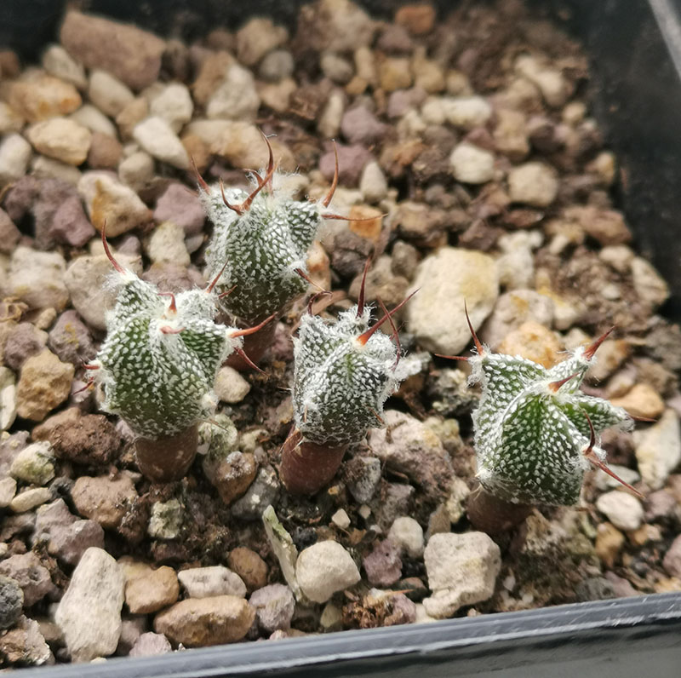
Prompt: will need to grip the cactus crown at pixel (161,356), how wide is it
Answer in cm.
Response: 1.2

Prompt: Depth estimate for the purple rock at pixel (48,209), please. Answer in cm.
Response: 12.2

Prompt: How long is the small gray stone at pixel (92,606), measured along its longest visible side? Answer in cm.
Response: 1.0

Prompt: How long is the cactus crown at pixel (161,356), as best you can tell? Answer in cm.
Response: 1.8

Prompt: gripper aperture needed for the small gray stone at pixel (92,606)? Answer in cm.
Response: 0.6

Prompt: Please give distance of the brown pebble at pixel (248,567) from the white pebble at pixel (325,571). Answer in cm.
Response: 0.8

